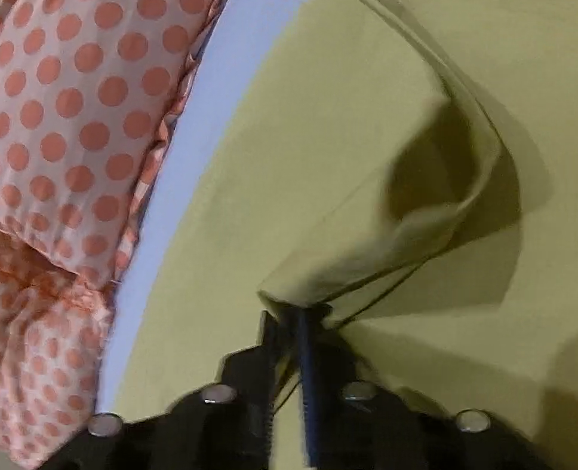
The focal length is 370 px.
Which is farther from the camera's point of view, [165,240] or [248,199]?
[165,240]

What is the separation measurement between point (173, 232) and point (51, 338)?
0.35m

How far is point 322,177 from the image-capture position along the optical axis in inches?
5.12

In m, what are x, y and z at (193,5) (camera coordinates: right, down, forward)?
(-0.093, -0.223, 0.299)

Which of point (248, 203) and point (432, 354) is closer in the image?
point (432, 354)

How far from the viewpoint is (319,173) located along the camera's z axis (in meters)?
0.13

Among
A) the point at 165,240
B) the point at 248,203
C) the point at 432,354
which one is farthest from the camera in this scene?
the point at 165,240

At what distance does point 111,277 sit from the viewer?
38.3cm

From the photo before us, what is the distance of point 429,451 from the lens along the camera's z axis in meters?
0.06

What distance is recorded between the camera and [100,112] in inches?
11.60

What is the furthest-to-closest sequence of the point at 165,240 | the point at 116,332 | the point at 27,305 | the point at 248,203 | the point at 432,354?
the point at 27,305 → the point at 116,332 → the point at 165,240 → the point at 248,203 → the point at 432,354

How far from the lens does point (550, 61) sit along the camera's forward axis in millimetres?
68

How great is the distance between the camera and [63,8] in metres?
0.26

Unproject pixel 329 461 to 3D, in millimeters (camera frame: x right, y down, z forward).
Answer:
(8, 46, 65)

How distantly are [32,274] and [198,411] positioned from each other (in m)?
0.56

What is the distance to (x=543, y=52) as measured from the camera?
70mm

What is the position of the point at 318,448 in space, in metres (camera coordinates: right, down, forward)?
(0.006, 0.043, 0.066)

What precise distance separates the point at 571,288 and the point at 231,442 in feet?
0.26

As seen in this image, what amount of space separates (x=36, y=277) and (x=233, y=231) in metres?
0.48

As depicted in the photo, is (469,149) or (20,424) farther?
(20,424)

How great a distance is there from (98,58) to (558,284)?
0.36 metres

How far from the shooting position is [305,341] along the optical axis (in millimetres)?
101
